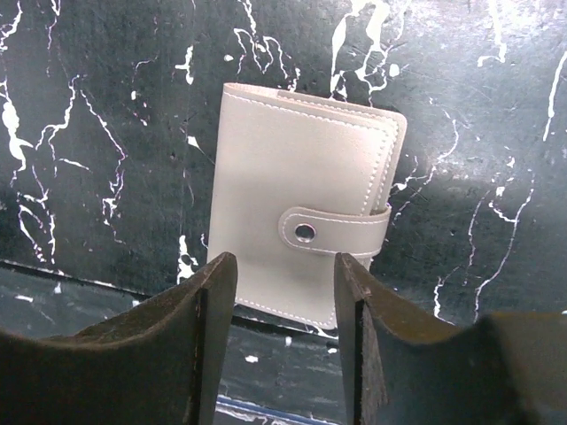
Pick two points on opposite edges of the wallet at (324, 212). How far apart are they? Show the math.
Real size ≈ 8.2 cm
Edge pixels: (213, 193), (387, 224)
Size in pixels = √((387 − 213)² + (224 − 193)²) = 177 px
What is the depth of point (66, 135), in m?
0.19
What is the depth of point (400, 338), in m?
0.06
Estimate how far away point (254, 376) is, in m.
0.24
